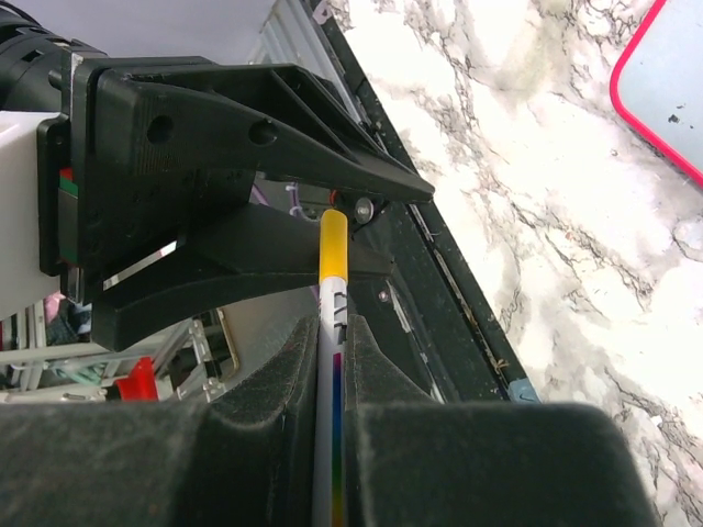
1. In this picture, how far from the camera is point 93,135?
Maybe 10.8 centimeters.
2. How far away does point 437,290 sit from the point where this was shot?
Looks like 43.5 centimeters.
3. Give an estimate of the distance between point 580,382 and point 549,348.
Roughly 3.4 centimeters in a straight line.
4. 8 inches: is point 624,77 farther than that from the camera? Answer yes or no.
yes
